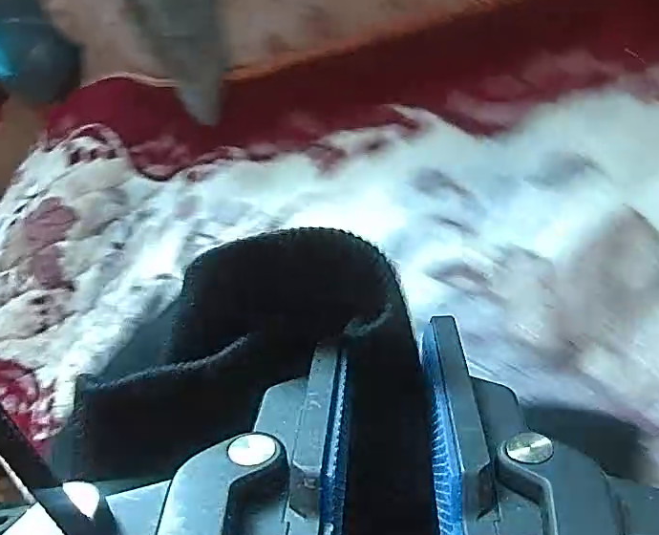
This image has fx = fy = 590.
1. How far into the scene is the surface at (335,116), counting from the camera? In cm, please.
47.0 cm.
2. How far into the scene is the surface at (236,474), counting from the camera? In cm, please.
7.8 cm.
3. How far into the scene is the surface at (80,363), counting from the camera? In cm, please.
52.4 cm.
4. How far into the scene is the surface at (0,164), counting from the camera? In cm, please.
153.2 cm.
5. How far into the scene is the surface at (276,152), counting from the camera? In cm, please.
49.8 cm.
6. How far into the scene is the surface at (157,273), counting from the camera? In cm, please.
49.5 cm.
